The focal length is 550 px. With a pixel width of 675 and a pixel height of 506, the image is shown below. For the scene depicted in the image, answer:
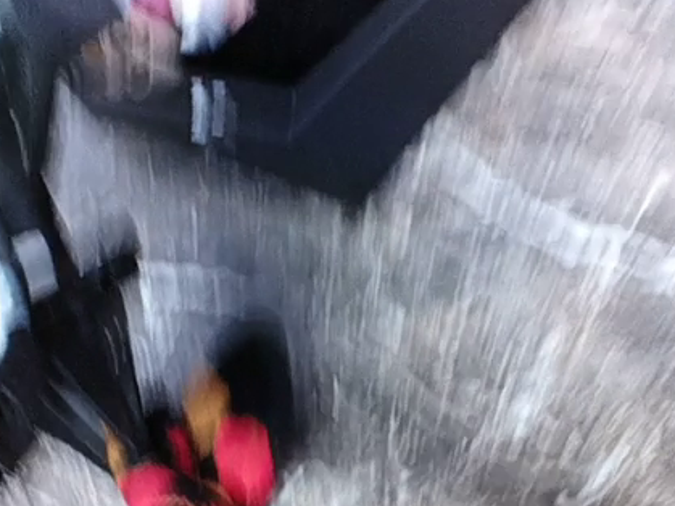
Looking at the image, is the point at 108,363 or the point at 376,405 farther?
the point at 376,405

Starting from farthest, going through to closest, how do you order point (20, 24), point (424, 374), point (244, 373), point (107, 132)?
1. point (107, 132)
2. point (244, 373)
3. point (424, 374)
4. point (20, 24)

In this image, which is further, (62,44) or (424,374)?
(424,374)

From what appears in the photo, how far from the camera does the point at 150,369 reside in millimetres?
274

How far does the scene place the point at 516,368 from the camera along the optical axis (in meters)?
0.20

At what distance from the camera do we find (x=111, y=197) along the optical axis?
38.8 cm

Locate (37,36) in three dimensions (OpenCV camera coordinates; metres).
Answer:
(-0.091, -0.067, 0.143)

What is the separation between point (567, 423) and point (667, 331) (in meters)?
0.06

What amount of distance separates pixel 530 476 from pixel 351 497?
0.225 feet

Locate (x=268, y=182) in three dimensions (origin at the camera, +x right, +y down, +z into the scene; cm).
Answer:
(-4.1, -4.1, 32.3)

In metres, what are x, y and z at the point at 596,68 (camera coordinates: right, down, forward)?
(0.147, -0.108, 0.281)

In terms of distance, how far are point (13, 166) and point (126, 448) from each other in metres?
0.12

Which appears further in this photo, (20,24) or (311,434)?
(311,434)

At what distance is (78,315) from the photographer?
0.597ft

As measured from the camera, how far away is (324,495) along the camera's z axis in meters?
0.20

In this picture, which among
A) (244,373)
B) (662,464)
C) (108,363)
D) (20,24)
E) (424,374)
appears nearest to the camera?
(20,24)

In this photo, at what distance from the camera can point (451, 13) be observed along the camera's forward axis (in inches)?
11.11

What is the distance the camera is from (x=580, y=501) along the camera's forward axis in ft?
0.54

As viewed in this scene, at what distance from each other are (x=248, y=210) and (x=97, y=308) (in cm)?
13.4

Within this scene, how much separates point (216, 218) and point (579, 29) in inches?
9.98

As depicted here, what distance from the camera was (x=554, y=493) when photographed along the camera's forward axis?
0.17m

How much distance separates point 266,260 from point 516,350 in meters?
0.14

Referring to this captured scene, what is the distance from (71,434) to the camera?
0.634 ft
